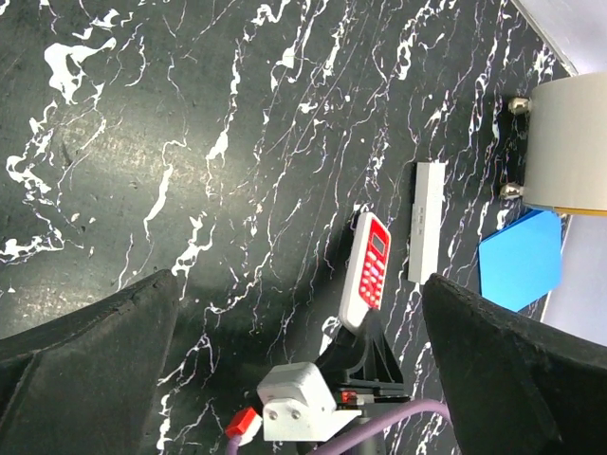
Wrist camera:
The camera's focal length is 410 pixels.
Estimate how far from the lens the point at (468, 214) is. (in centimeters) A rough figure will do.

59

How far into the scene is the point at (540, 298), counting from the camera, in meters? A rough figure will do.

0.73

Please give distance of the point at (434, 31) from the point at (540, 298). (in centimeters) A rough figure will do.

51

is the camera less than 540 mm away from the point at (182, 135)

yes

